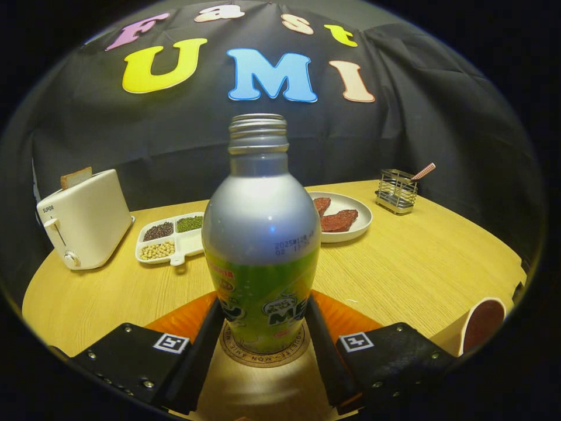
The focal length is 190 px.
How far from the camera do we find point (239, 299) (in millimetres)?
90

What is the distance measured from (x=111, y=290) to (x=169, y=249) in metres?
0.138

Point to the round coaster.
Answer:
(265, 359)

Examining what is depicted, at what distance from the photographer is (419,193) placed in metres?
0.745

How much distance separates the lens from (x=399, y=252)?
10.53 inches

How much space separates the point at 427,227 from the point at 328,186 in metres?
0.353

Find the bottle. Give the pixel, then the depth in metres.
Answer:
[260, 245], 0.077 metres

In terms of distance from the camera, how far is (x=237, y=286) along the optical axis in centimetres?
8.6

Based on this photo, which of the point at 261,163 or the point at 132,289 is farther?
the point at 132,289

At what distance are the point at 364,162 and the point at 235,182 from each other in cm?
84.0

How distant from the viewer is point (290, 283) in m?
0.089

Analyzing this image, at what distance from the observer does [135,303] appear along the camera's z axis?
0.169 metres

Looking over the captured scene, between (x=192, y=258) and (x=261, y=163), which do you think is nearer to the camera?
(x=261, y=163)

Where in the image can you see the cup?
[478,327]

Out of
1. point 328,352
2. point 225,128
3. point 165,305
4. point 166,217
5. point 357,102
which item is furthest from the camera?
point 357,102

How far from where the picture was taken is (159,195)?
52.5 centimetres

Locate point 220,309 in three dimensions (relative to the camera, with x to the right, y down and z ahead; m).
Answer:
(-0.042, 0.080, 0.115)

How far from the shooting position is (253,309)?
0.302 ft

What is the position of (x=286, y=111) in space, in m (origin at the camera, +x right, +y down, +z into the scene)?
(0.026, -0.395, 0.588)

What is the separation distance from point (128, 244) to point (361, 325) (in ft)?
1.384

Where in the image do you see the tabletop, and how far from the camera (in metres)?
(411,269), 0.226 metres
